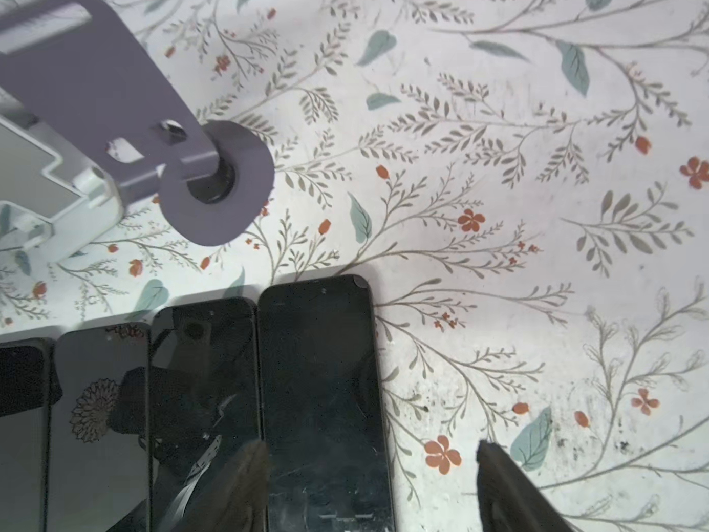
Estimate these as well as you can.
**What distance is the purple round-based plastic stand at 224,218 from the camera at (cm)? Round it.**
24 cm

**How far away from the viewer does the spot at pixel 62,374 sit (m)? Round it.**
0.24 m

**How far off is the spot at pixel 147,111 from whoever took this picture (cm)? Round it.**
17 cm

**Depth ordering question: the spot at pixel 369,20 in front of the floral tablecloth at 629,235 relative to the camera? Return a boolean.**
false

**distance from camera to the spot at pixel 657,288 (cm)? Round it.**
18 cm

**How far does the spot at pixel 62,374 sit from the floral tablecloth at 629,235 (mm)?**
359 mm

